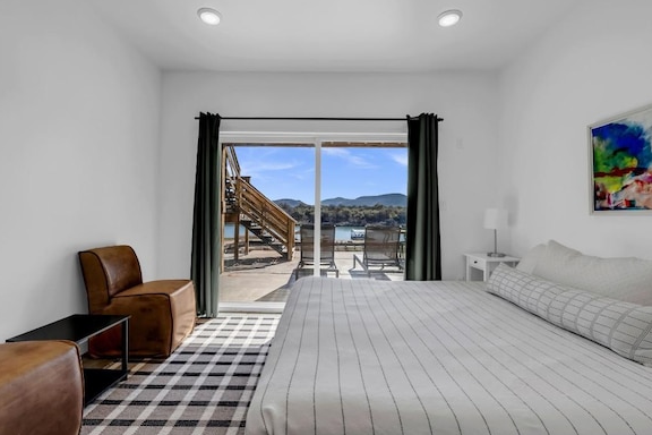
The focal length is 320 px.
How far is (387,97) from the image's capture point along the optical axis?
3640mm

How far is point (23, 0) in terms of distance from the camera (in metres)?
1.95

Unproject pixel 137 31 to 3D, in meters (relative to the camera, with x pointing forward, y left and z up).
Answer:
(2.88, 1.69, 1.66)

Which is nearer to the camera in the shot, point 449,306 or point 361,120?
point 449,306

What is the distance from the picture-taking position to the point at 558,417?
804 mm

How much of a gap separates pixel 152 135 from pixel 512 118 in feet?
12.5

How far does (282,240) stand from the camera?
402 centimetres

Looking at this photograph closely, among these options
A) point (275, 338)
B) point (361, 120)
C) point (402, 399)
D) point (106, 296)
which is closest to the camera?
point (402, 399)

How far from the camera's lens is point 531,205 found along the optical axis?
9.97 feet

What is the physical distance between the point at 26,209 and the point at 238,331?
190 centimetres

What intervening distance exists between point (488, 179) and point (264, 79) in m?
2.75

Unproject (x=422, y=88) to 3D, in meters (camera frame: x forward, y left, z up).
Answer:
(3.65, -1.08, 1.43)

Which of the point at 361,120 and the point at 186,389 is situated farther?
the point at 361,120

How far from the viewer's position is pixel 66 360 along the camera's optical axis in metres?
1.38

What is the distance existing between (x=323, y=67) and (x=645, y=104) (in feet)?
8.68

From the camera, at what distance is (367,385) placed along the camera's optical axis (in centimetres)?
92

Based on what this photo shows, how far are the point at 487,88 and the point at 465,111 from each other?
0.35m

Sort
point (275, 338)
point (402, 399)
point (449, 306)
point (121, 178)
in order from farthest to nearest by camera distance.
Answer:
point (121, 178)
point (449, 306)
point (275, 338)
point (402, 399)

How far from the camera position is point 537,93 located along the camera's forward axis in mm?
2983

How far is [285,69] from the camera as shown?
356 centimetres

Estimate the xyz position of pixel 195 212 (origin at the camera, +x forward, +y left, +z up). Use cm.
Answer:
(351, 145, 5)

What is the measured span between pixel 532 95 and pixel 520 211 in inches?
42.6
